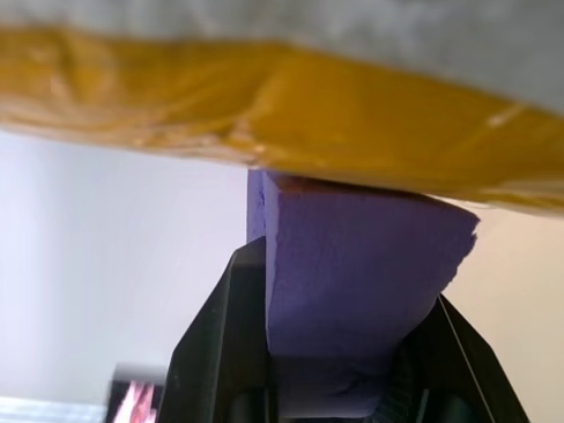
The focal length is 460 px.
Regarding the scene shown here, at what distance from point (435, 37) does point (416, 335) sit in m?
0.043

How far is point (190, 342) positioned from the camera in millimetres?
64

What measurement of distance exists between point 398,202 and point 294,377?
0.032m

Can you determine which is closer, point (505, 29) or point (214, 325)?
point (505, 29)

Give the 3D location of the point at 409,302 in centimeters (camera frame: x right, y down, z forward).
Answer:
(1.7, 1.2, 6.3)

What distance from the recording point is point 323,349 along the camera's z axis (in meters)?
0.066

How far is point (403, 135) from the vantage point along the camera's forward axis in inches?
1.97

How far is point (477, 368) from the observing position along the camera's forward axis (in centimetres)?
6.5

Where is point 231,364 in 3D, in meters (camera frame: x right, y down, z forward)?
(-0.007, 0.020, 0.060)

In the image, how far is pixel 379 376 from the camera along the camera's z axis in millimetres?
71

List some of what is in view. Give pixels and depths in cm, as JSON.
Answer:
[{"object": "purple foam block", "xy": [358, 281], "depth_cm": 6.0}]

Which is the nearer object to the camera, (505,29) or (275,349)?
(505,29)

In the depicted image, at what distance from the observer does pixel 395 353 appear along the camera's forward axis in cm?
6.8

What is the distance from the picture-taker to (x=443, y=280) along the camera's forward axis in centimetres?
6.2

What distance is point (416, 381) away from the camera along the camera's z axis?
6.3cm

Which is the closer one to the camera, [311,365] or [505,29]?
[505,29]

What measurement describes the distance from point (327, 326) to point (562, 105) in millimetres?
39
